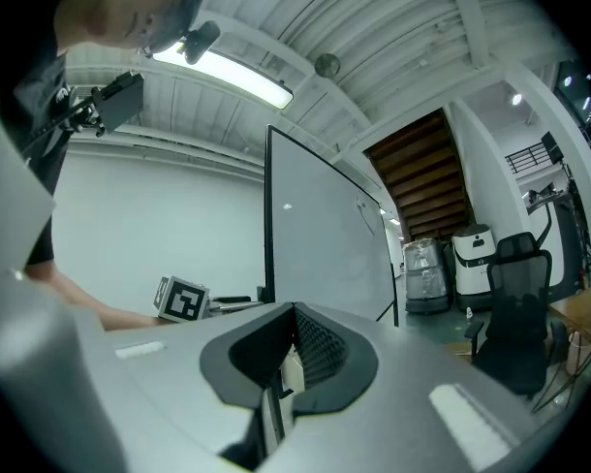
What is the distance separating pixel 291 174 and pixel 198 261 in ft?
5.292

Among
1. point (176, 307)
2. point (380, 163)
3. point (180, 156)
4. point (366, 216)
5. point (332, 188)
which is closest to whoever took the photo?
point (176, 307)

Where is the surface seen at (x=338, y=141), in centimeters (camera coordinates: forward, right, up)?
(184.7, 62.9, 138.1)

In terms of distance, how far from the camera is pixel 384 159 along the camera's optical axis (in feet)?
6.099

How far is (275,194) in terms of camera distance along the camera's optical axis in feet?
1.411

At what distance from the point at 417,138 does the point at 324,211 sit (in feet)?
7.030

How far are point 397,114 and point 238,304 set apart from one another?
208.4 centimetres

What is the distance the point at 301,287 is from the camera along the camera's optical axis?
414 millimetres

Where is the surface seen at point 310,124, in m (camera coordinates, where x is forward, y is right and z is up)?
(1.579, 0.195, 1.422)

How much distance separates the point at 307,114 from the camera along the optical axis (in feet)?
4.705

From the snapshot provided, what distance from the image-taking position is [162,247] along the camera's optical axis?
131.1 centimetres

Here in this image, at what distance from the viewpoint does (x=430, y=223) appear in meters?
2.168

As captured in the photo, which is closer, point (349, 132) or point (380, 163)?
point (349, 132)

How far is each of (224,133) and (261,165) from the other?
66.6 cm

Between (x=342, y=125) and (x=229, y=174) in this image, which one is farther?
(x=229, y=174)

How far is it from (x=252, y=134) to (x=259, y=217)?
1.192 m

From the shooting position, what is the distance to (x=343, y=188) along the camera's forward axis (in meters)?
0.765

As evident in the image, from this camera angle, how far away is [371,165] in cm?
202.4

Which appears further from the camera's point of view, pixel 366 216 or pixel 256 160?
pixel 256 160

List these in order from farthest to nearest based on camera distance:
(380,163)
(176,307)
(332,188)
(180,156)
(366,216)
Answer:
(380,163), (180,156), (366,216), (332,188), (176,307)

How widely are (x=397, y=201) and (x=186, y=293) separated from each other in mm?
2946

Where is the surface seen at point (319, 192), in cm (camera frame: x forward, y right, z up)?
(59.0, 9.9, 18.4)

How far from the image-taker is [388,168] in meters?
1.904
